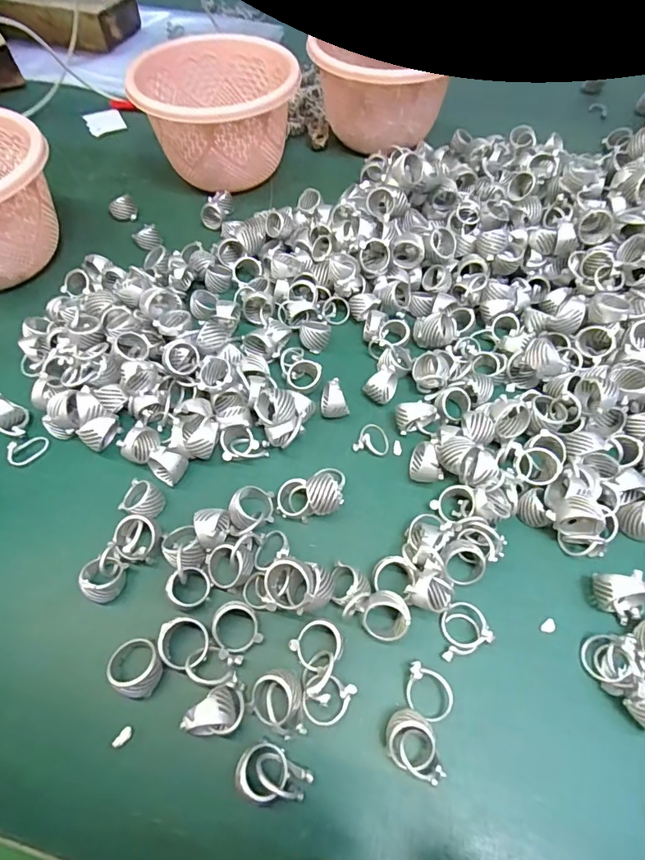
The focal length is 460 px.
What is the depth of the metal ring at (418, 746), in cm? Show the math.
Edge pixels: (409, 708), (430, 784)
Physical size: about 3.6 cm
Apparent size = sqrt((430 - 409)^2 + (784 - 708)^2) = 79 px
Depth = focal length * physical size / apparent size = 460 * 3.6 / 79 = 21.0 cm
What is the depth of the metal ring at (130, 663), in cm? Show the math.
Edge pixels: (135, 638), (135, 700)
Physical size: about 3.1 cm
Apparent size = 700 - 638 = 62 px
Depth = focal length * physical size / apparent size = 460 * 3.1 / 62 = 23.0 cm
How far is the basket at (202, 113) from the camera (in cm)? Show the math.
Edge pixels: (125, 84), (299, 84)
Physical size: about 16.6 cm
Apparent size = 299 - 125 = 174 px
Depth = focal length * physical size / apparent size = 460 * 16.6 / 174 = 43.9 cm
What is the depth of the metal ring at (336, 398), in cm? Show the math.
Edge pixels: (335, 377), (335, 419)
Physical size: about 2.8 cm
Apparent size = 419 - 377 = 42 px
Depth = focal length * physical size / apparent size = 460 * 2.8 / 42 = 30.7 cm
